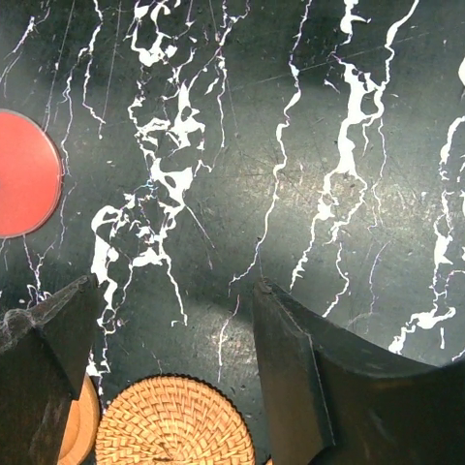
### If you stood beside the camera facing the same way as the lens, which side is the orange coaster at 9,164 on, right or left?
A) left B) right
A)

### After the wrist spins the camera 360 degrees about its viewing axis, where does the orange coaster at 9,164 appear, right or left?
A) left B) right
A)

